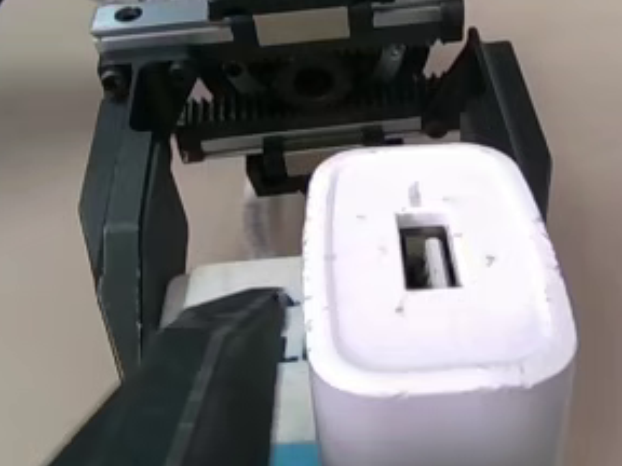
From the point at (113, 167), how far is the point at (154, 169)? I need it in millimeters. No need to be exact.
7
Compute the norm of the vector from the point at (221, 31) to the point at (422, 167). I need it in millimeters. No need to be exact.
72
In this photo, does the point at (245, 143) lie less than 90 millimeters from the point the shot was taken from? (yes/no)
no
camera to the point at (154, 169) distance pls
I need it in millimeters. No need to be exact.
165
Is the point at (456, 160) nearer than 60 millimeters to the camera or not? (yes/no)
no
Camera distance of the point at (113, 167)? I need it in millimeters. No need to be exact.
164
